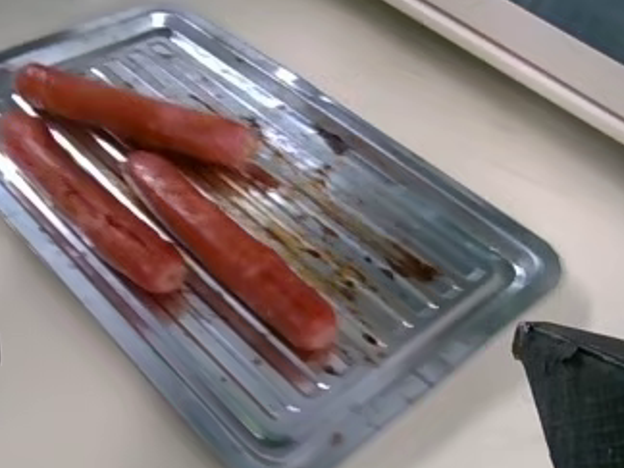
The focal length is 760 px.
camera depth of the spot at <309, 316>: 0.246 m
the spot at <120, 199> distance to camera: 0.292 m
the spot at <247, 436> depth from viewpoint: 0.224 m
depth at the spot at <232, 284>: 0.260 m
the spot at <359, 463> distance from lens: 0.227 m
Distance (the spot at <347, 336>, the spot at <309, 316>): 0.021 m
